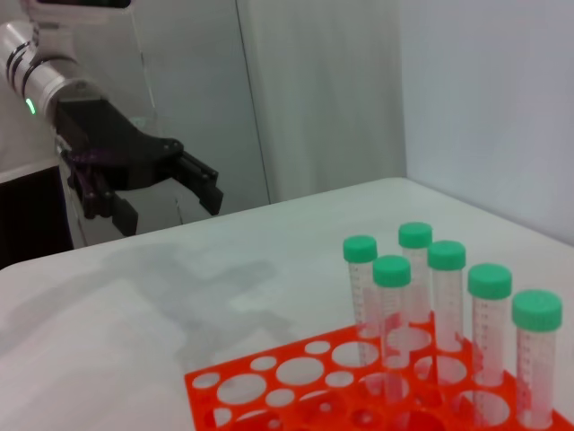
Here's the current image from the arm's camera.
If I drew a straight line from the surface at (212, 49) to the surface at (316, 333), how long would it be, in centimeters? A rough figure will do. about 150 centimeters
Camera-wise, the surface at (316, 333) or the surface at (212, 49), which is closer? the surface at (316, 333)
how far away is the surface at (129, 36) from the surface at (197, 241)
Answer in centimeters. A rough figure will do. about 127 centimeters
How far is the surface at (197, 241) from me, looking through this camera, in centimeters? A rough figure will do. about 77 centimeters
